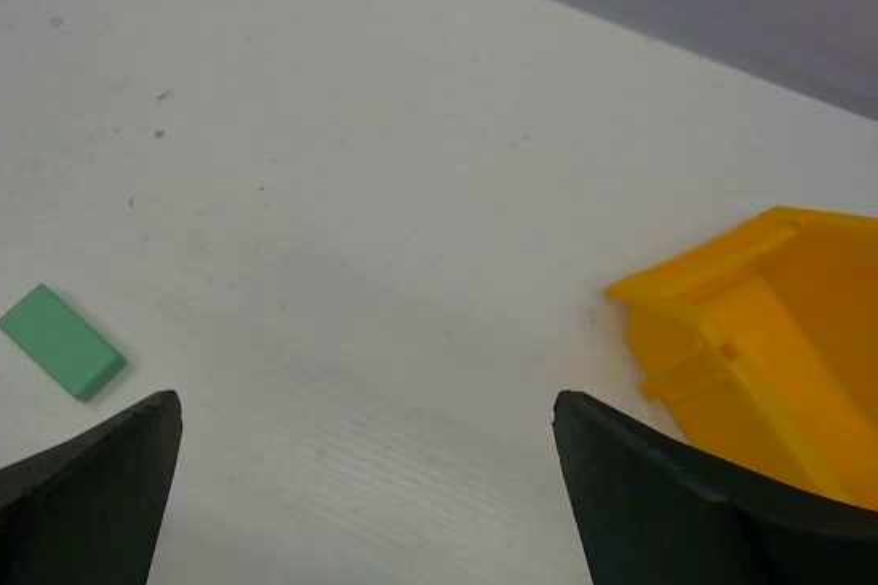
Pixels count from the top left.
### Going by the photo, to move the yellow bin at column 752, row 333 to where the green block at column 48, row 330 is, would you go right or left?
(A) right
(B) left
B

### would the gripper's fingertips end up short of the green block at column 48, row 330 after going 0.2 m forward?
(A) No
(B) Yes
A

